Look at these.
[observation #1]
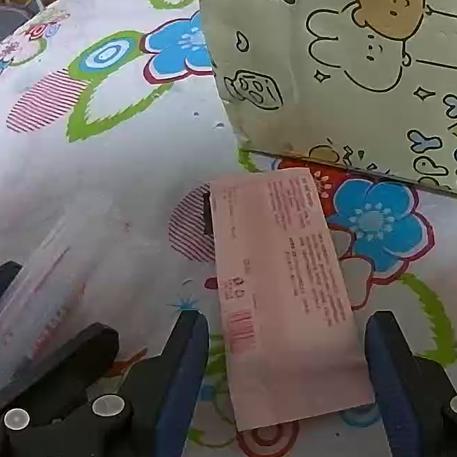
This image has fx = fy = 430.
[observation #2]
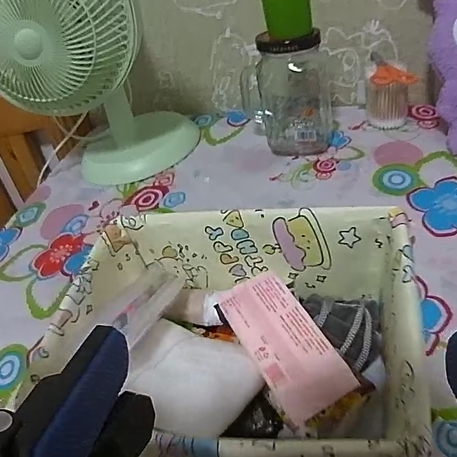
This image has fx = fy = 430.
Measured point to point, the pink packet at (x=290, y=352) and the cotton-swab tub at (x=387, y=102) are 38 cm apart.
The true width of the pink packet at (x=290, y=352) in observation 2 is 4 cm.
